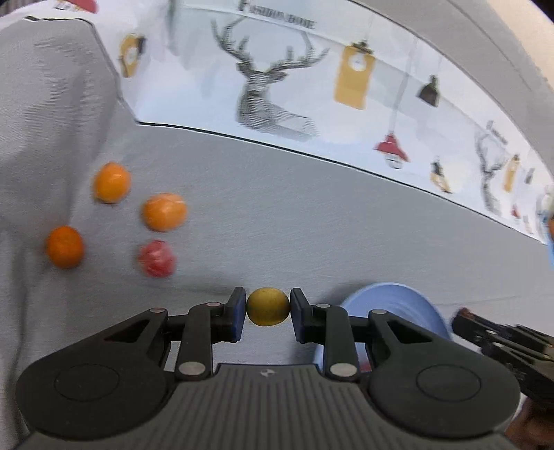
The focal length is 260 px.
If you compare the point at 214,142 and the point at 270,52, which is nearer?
the point at 214,142

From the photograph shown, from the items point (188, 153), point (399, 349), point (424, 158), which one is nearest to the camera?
point (399, 349)

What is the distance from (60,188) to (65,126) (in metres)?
0.056

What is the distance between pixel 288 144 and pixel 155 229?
217 mm

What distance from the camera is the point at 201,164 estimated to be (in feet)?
0.927

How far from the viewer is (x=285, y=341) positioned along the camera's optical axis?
21.3 cm

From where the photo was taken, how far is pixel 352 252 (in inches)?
11.25

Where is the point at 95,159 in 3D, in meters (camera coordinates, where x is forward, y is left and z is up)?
(0.226, 0.191, 0.078)

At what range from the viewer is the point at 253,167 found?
304 mm

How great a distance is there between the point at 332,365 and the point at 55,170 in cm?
24.5

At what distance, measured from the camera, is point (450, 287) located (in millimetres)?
311

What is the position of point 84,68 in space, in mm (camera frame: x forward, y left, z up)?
(159, 177, 155)

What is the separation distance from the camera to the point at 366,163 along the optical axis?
381 millimetres

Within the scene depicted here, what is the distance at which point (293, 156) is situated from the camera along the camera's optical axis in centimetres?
33.7

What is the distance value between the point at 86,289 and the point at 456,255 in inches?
19.87

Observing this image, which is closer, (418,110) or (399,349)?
(399,349)

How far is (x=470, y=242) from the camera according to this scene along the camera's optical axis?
38.6 centimetres

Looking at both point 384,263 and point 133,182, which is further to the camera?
point 384,263

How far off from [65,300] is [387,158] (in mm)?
488

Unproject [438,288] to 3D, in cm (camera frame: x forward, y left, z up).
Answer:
(30.3, -23.9, -8.1)

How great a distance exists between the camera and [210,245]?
0.237 m

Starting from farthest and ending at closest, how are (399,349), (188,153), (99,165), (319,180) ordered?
(319,180) → (188,153) → (99,165) → (399,349)

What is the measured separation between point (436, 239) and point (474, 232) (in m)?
0.166
